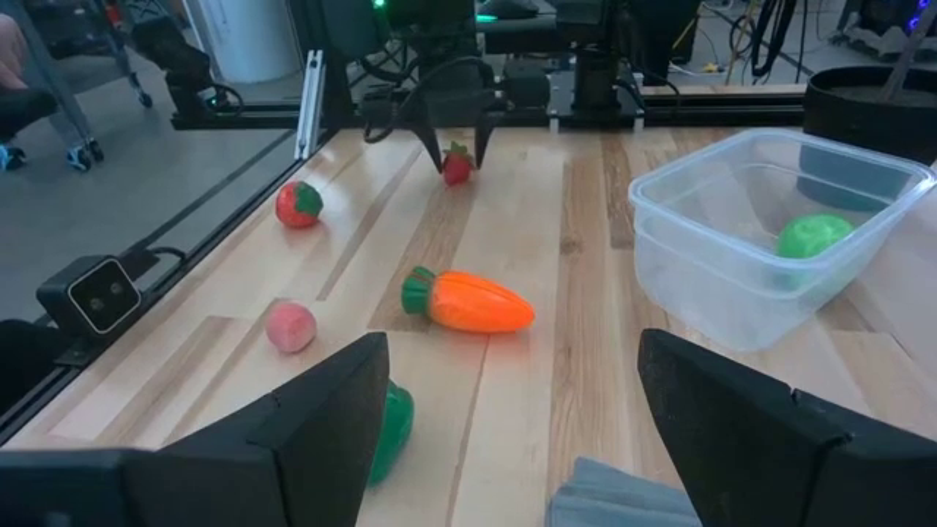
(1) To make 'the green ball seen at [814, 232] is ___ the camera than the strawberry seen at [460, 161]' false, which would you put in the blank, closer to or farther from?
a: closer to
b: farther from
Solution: b
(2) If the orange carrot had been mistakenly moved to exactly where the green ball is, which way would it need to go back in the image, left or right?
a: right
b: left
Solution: b
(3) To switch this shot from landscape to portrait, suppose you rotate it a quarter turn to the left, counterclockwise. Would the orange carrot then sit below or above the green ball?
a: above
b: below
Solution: b
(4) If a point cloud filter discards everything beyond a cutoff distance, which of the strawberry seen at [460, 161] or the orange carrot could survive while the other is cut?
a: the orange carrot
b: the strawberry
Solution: a
